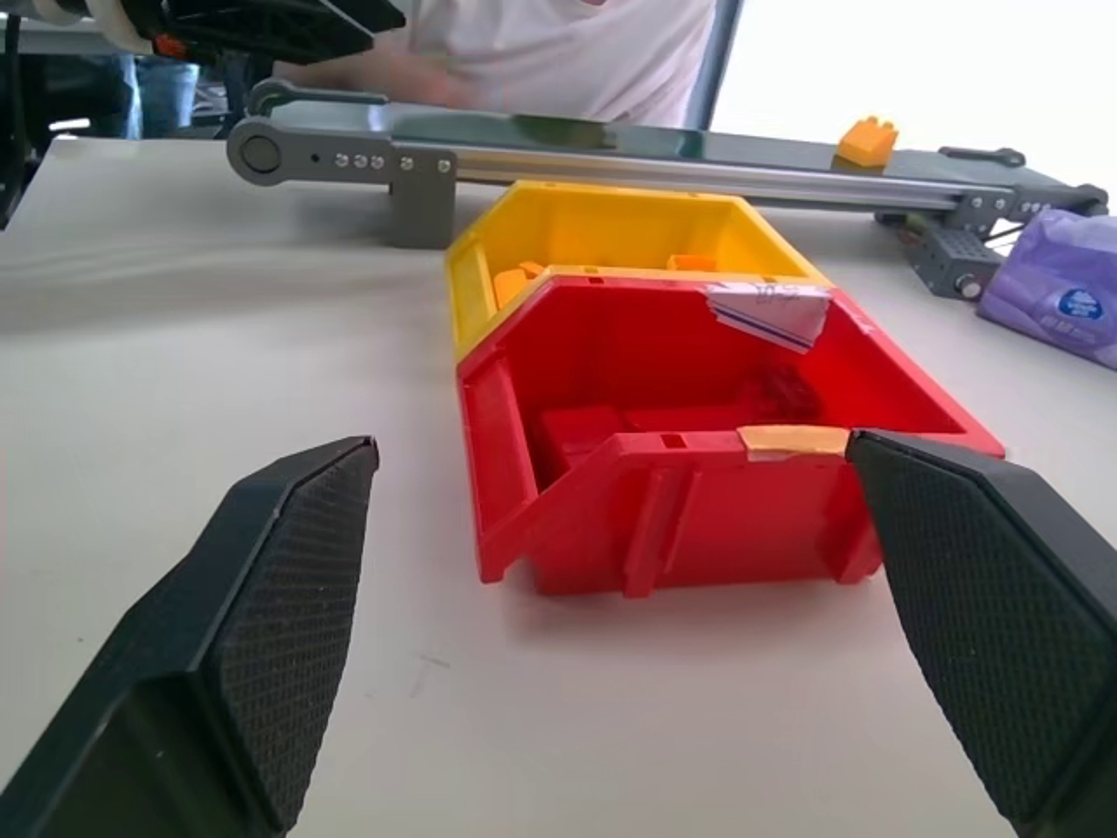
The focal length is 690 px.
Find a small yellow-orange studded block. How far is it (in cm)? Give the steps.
Position in the image: (866, 144)
Opposite edges: (859, 165), (877, 117)
Span in the image = √((877 - 859)² + (165 - 117)²) = 51 px
Physical span ≈ 4.3 cm
Depth = focal length × physical span / span in the image = 690 × 4.3 / 51 = 58.2 cm
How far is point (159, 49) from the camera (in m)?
0.30
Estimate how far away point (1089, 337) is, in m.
0.46
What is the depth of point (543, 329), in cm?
28.5
